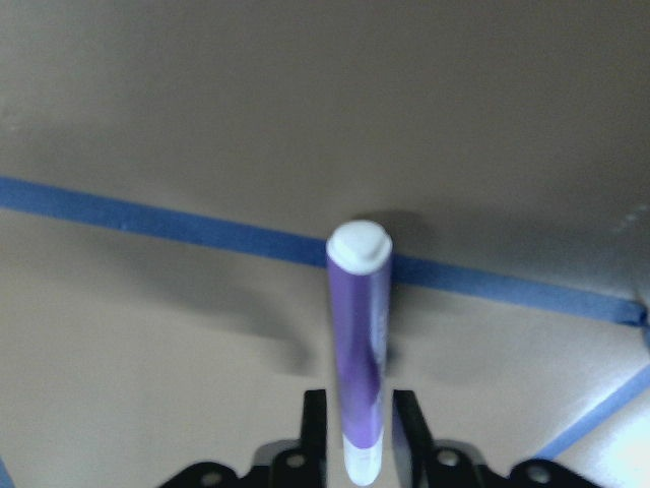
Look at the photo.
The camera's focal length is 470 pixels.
### What's the camera depth reading for the white-capped purple pen near 358,345? Reply in plain English.
Somewhere near 13.1 centimetres.

### Let me know the depth of pixel 508,174. Reply in plain English.
11.1 centimetres from the camera.

### Tell me how far into the scene pixel 317,179 sits, measured from the camera. Reply in plain English.
11.3 centimetres from the camera.

### pixel 171,159 further from lens than pixel 208,304
Write 1 for yes and 0 for no.
0

